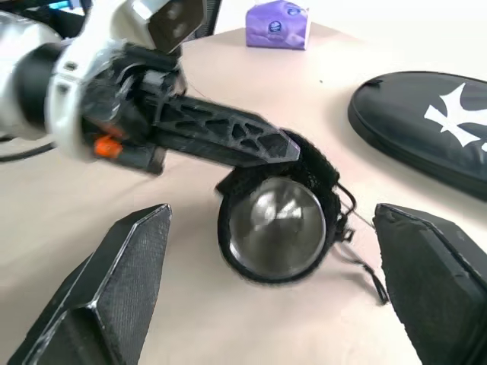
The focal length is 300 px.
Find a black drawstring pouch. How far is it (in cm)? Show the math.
Position in the image: (325, 178)
Edge pixels: (225, 260), (334, 169)
Size in pixels = √((334 - 225)² + (260 - 169)²) = 142 px
True size ≈ 7.7 cm
Distance from the camera = focal length · true size / size in pixels = 300 · 7.7 / 142 = 16.3 cm
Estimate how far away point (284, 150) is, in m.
0.15
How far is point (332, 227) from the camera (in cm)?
16.5
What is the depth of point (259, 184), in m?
0.16
